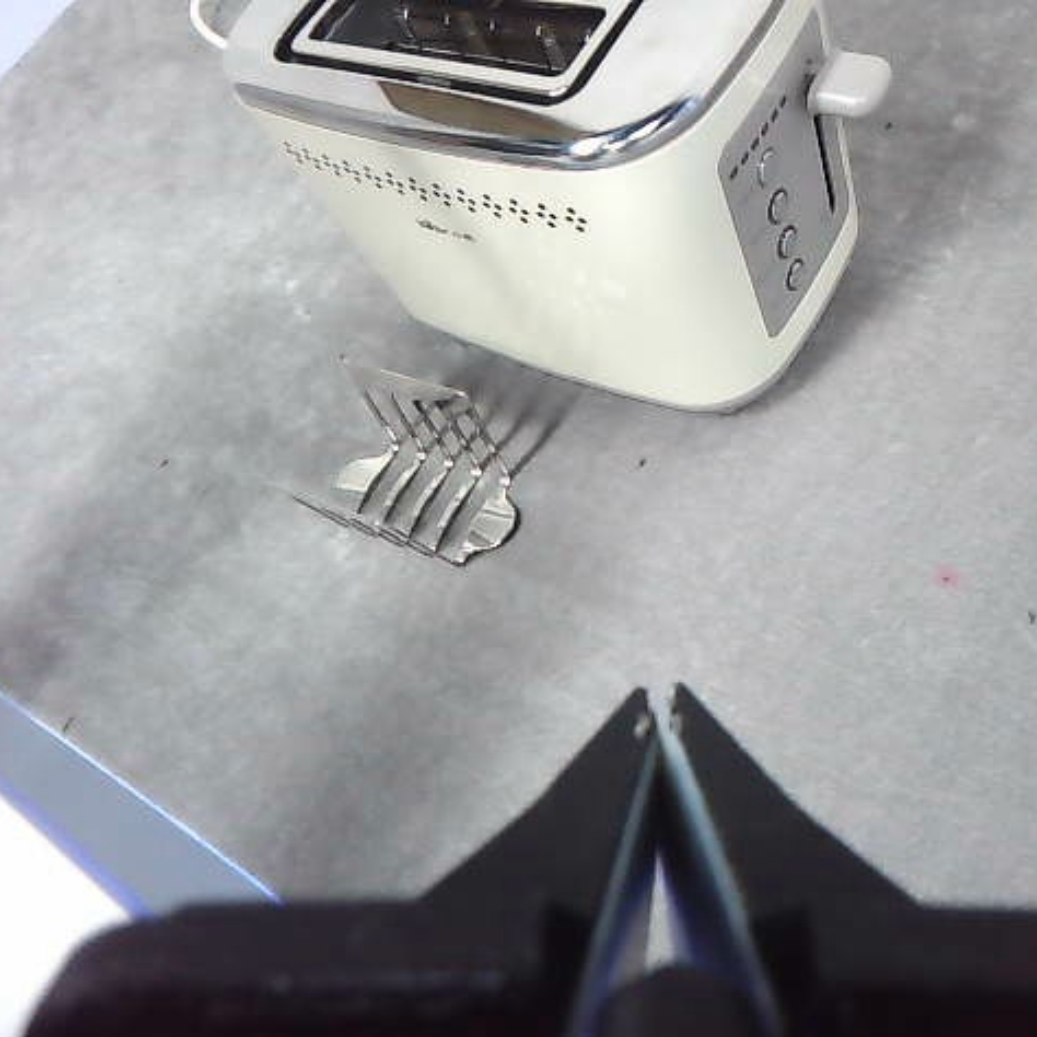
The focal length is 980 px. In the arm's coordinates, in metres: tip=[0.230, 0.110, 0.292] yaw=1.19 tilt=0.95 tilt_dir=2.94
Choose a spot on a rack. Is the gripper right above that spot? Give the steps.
Rack: pixel (427, 467)
Where the gripper would land: (841, 1010)
Offset right in the image ≈ -0.195 m
Offset up in the image ≈ 0.262 m
Image right, in the arm's axes = (cos(yaw), sin(yaw)) = (cos(1.19), sin(1.19)) = (0.372, 0.928)
Image up, in the arm's axes = (-sin(yaw), cos(yaw)) = (-0.928, 0.372)
Move = offset right · image right + offset up · image up = -0.195 · (0.372, 0.928) + 0.262 · (-0.928, 0.372) = (-0.316, -0.083) m
Target = tip + move = (0.230, 0.110) + (-0.316, -0.083) = (-0.086, 0.027) m
Length of the move = √((-0.316)² + (-0.083)²) = 0.327 m
Lined up (within 0.02 m)? 0.327 ≥ 0.02, so no
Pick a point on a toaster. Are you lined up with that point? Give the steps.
Toaster: pixel (567, 184)
Where the gripper would land: (841, 1010)
Offset right in the image ≈ -0.062 m
Offset up in the image ≈ 0.249 m
Image right, in the arm's axes = (cos(yaw), sin(yaw)) = (cos(1.19), sin(1.19)) = (0.372, 0.928)
Image up, in the arm's axes = (-sin(yaw), cos(yaw)) = (-0.928, 0.372)
Move = offset right · image right + offset up · image up = -0.062 · (0.372, 0.928) + 0.249 · (-0.928, 0.372) = (-0.254, 0.035) m
Target = tip + move = (0.230, 0.110) + (-0.254, 0.035) = (-0.024, 0.145) m
Length of the move = √((-0.254)² + 0.035²) = 0.256 m
Lined up (within 0.02 m)? 0.256 ≥ 0.02, so no
